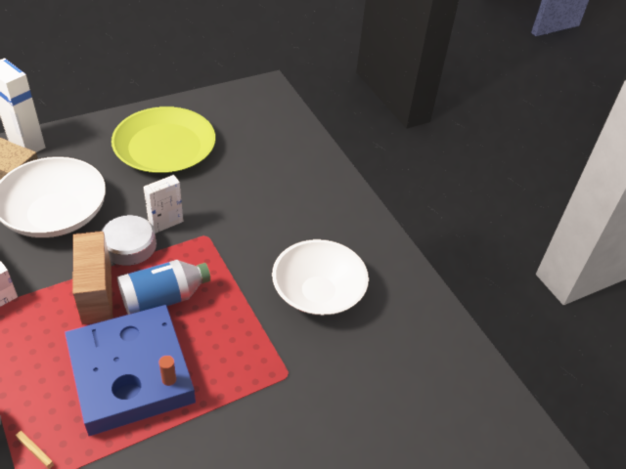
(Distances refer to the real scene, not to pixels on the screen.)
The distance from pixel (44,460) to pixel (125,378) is 14 cm.
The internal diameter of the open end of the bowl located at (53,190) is 17 cm.
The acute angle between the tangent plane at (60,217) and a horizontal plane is 0°.
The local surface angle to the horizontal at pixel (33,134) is 90°.
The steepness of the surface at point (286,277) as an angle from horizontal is 38°.
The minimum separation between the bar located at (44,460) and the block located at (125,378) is 5 cm.
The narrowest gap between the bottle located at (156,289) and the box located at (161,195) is 11 cm.
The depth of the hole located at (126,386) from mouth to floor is 3 cm.
